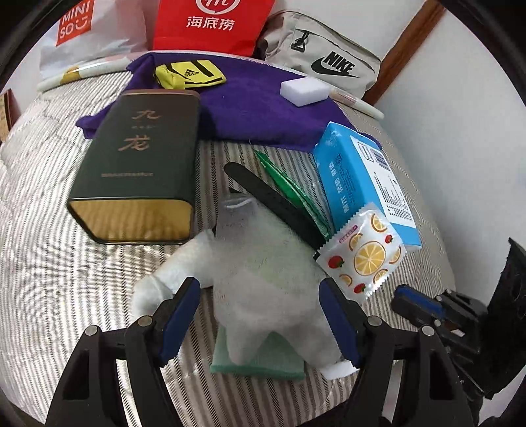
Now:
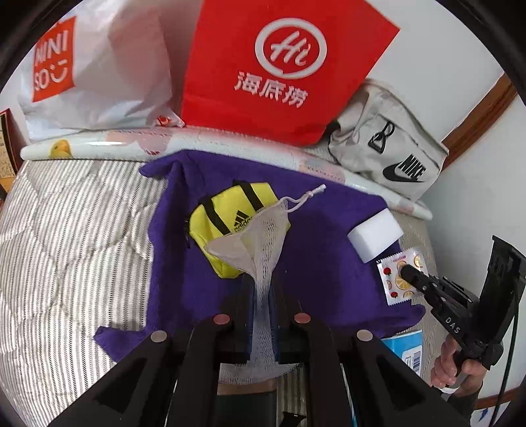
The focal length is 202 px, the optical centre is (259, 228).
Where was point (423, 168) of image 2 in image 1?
[351, 64]
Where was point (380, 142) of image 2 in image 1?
[301, 45]
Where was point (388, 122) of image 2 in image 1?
[304, 32]
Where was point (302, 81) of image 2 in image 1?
[228, 14]
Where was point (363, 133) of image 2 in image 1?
[286, 43]
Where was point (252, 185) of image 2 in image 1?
[198, 60]
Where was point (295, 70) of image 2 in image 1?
[223, 9]
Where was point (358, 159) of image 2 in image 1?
[287, 60]
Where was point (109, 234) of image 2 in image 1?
[101, 96]
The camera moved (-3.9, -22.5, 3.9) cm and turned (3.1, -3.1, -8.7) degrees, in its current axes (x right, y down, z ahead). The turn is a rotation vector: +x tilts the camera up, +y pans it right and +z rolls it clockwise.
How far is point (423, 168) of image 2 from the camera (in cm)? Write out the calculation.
Same point in image 1: (351, 64)
Lens distortion: too large to triangulate
Depth by eye ≈ 31.1 cm
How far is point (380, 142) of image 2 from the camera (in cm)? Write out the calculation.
Same point in image 1: (301, 45)
Lens distortion: too large to triangulate
Depth by eye ≈ 28.0 cm
